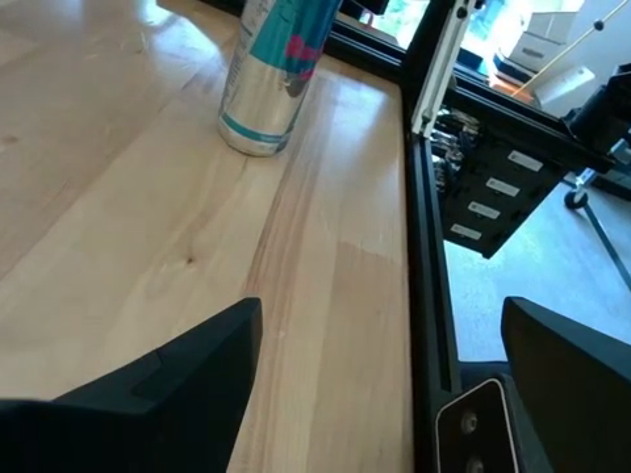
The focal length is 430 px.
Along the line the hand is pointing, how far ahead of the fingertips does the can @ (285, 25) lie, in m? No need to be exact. 0.18 m.
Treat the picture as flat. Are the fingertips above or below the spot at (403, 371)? Above.
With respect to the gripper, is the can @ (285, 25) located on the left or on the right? Left.
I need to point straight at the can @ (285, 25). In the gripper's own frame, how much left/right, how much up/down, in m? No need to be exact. Left 0.04 m, up 0.09 m.
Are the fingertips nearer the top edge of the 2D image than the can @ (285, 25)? No.
